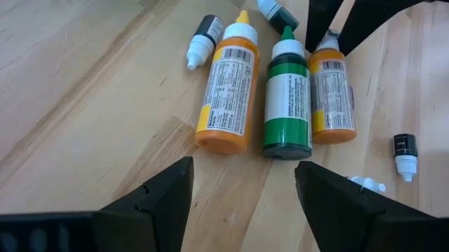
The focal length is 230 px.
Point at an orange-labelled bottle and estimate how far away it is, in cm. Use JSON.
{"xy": [222, 136], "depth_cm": 13.6}
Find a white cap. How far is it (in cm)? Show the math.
Location: (405, 161)
Edge pixels: (406, 155), (406, 181)
Apparent size = 181 - 155 = 26 px
Actual size ~ 2.6 cm
Distance from the camera = focal length * actual size / apparent size = 230 * 2.6 / 26 = 23.0 cm
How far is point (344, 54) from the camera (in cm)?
21.2
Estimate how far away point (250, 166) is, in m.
0.171
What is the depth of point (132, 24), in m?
0.167
